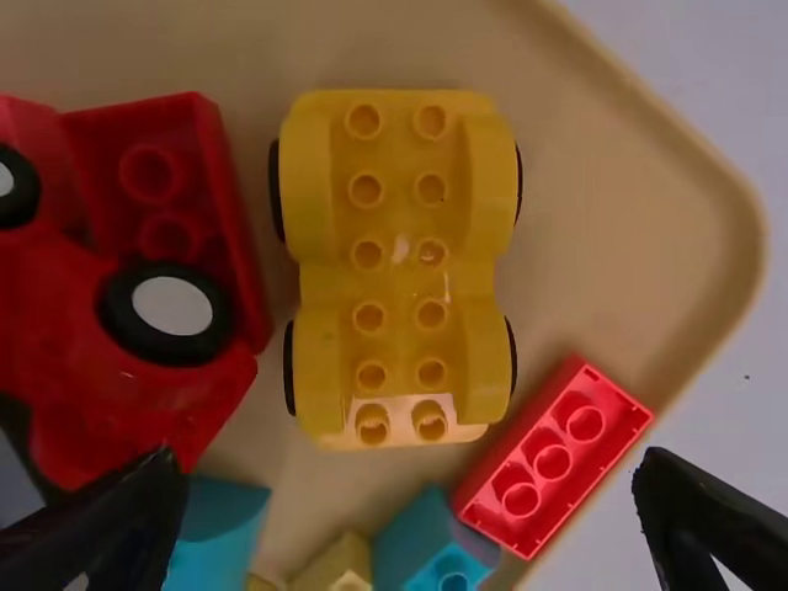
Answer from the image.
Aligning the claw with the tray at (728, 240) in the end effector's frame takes 4 in right and 1 in up.
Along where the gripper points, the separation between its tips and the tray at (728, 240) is 3 in.
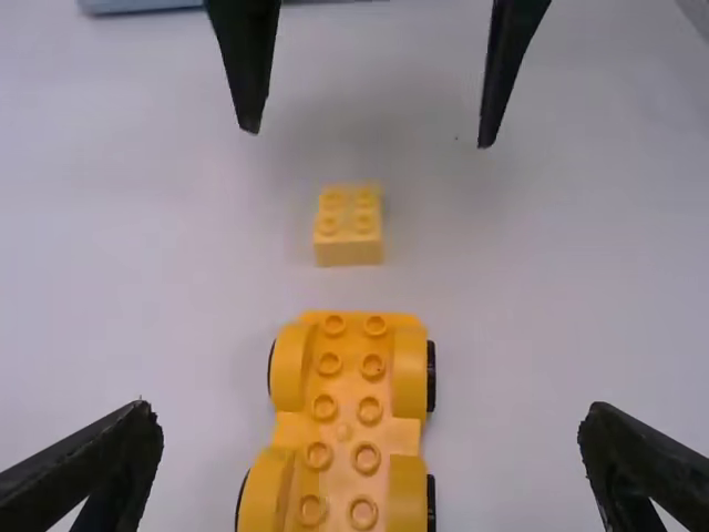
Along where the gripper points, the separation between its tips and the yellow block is 5 in.
